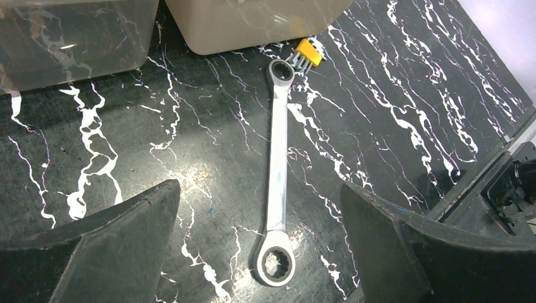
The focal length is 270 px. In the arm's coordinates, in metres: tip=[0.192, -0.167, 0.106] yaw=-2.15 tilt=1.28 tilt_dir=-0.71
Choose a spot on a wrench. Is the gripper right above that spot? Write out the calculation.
Wrench: at (274, 244)
Where the gripper would land: (216, 214)
Error right in the image: about 0.049 m
Error up in the image: about -0.024 m
Image right, in the arm's axes = (cos(yaw), sin(yaw)) = (cos(-2.15), sin(-2.15)) = (-0.547, -0.837)
Image up, in the arm's axes = (-sin(yaw), cos(yaw)) = (0.837, -0.547)
Move = error right * image right + error up * image up = 0.049 * (-0.547, -0.837) + (-0.024) * (0.837, -0.547) = (-0.047, -0.028) m
New position = tip + move = (0.192, -0.167) + (-0.047, -0.028) = (0.145, -0.195) m
Length of the move = sqrt((-0.047)^2 + (-0.028)^2) = 0.055 m
Lined up (within 0.02 m)? 0.055 >= 0.02, so no
